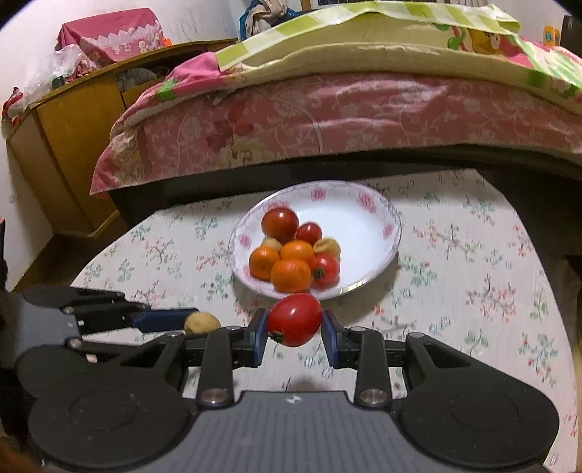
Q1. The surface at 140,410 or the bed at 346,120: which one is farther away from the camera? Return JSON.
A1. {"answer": "bed at 346,120"}

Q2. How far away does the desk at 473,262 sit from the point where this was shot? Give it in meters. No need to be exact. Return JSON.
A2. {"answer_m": 0.24}

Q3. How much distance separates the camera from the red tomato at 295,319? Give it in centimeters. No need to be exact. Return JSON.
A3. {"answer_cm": 13}

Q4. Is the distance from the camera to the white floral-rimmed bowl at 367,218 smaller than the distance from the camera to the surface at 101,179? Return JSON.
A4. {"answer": true}

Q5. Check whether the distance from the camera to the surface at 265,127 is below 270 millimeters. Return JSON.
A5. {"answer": false}

